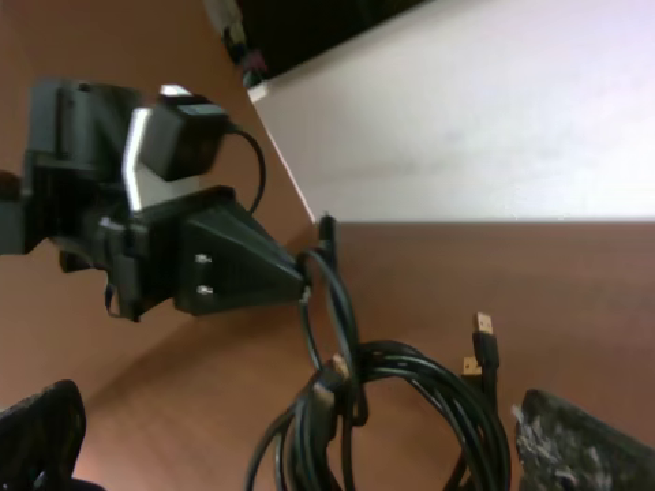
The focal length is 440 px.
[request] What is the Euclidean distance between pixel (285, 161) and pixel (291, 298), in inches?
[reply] 37.7 inches
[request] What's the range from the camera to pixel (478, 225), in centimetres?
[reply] 83.8 centimetres
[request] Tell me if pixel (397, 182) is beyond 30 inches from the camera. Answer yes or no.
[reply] yes
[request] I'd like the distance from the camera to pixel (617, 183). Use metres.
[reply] 0.651 metres
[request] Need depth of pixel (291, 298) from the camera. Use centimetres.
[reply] 25.5 centimetres
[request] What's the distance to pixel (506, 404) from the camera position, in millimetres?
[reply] 482 millimetres
